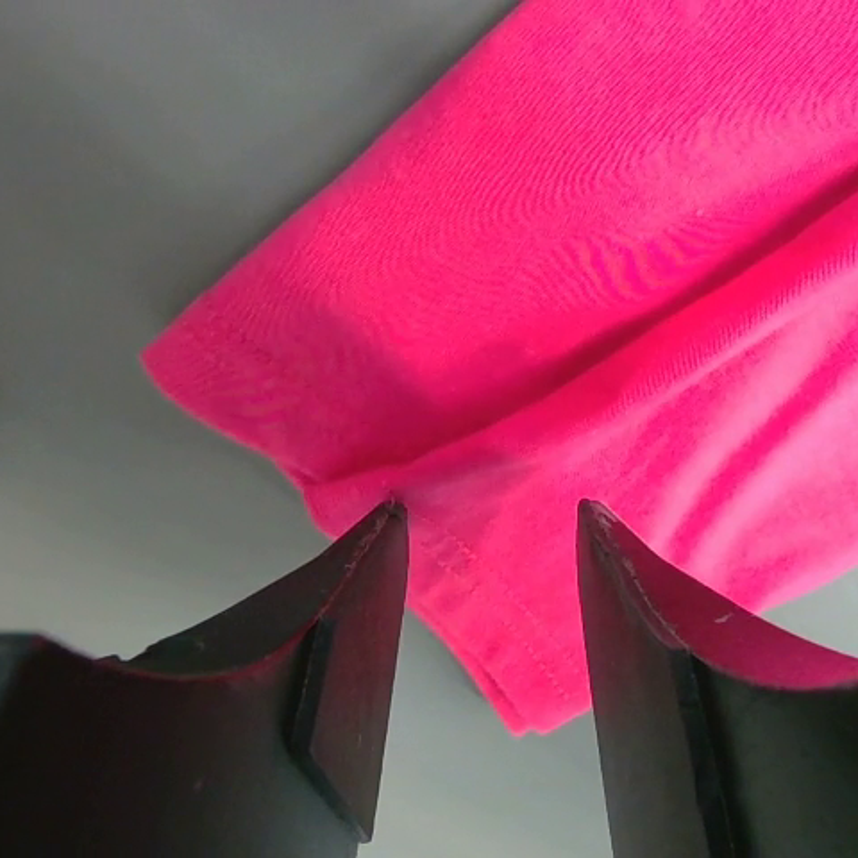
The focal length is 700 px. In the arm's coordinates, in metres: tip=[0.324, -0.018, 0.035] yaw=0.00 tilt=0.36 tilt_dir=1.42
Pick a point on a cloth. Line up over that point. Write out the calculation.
Cloth: pixel (692, 263)
Where the gripper would land: (486, 492)
Error right in the image ≈ 0.042 m
Error up in the image ≈ 0.051 m
Image right, in the arm's axes = (cos(yaw), sin(yaw)) = (cos(0.00), sin(0.00)) = (1.000, 0.000)
Image up, in the arm's axes = (-sin(yaw), cos(yaw)) = (0.000, 1.000)
Move = error right × image right + error up × image up = 0.042 × (1.000, 0.000) + 0.051 × (0.000, 1.000) = (0.042, 0.051) m
New position = tip + move = (0.324, -0.018) + (0.042, 0.051) = (0.366, 0.033) m
Length of the move = √(0.042² + 0.051²) = 0.066 m
Lined up already (within 0.02 m)? 0.066 ≥ 0.02, so no
